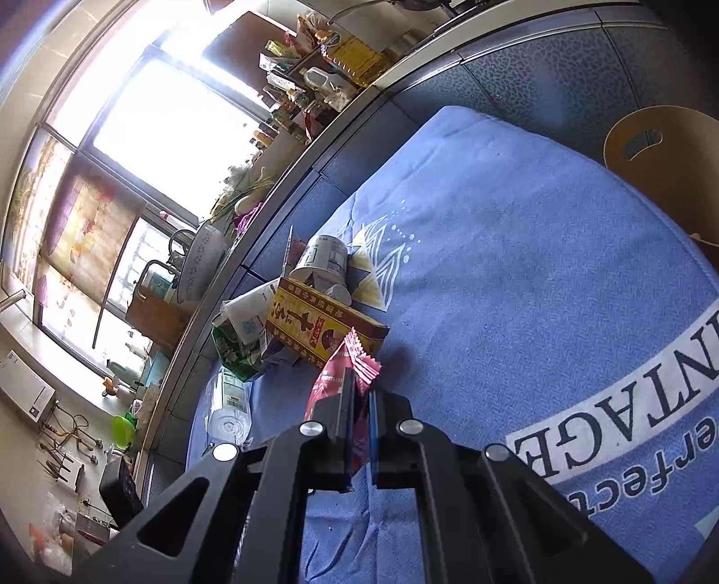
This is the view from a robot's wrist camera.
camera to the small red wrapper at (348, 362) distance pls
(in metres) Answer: Roughly 0.129 metres.
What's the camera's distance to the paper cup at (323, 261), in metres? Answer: Roughly 0.296 metres.
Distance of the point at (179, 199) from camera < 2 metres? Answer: Yes.
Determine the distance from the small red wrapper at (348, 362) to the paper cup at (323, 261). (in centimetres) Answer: Roughly 18.7 centimetres.
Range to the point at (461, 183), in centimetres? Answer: Roughly 22.8 centimetres.
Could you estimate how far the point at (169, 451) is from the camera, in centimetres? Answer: Roughly 98.4 centimetres.
